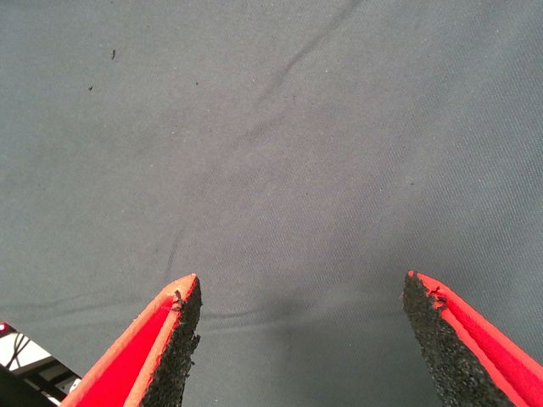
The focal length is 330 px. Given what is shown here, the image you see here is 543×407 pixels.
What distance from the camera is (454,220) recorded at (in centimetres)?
15.4

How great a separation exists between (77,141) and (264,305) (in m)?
0.140

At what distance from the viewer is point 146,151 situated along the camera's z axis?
0.178 metres

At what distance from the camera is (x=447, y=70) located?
15.3 centimetres

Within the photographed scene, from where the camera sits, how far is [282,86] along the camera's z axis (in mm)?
165

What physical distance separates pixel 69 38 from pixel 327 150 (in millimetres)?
160

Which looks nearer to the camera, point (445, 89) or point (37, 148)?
point (445, 89)

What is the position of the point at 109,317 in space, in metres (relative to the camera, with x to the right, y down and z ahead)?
(-0.096, 0.062, 0.186)

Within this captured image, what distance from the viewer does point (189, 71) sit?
0.566ft

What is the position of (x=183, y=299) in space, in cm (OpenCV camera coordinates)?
(-2.3, 2.2, 8.2)

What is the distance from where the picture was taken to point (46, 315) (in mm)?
193

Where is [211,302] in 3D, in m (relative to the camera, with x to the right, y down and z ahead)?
(-0.035, 0.050, 0.176)

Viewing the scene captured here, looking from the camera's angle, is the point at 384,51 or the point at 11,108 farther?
the point at 11,108

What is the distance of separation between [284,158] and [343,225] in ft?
0.148

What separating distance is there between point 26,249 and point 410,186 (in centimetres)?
22.0

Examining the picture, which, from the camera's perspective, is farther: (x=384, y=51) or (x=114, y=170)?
(x=114, y=170)

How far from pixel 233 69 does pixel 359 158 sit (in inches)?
3.11

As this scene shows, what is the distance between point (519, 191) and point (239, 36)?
0.156 meters

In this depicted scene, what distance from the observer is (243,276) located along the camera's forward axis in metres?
0.173

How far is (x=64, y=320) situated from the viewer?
0.191 metres

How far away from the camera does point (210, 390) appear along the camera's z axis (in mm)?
179
